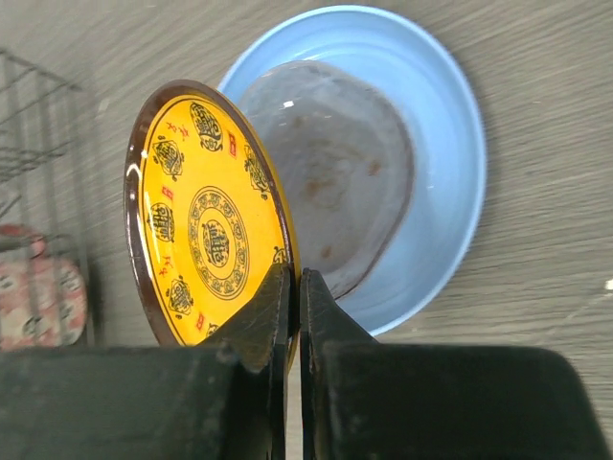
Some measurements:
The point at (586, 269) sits 8in from the camera.
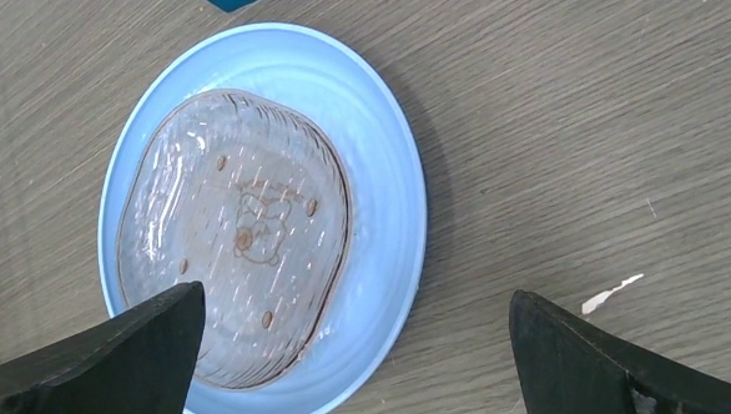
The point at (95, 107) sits 14in from the camera.
